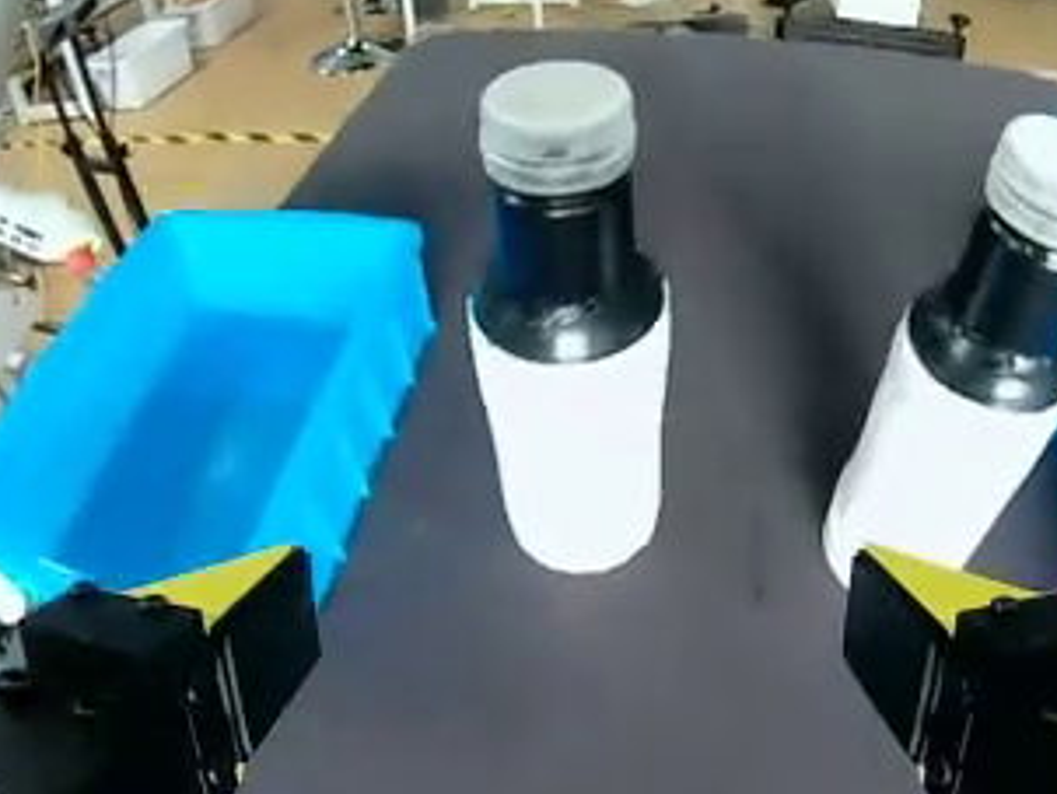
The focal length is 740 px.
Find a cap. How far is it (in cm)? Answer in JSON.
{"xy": [558, 120], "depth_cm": 17.1}
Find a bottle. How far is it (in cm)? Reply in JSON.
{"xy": [978, 383], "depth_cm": 19.2}
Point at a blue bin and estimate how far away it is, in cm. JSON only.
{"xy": [208, 417], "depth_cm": 33.6}
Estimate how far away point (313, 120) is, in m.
2.113
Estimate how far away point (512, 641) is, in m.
0.268
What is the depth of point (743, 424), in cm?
35.0
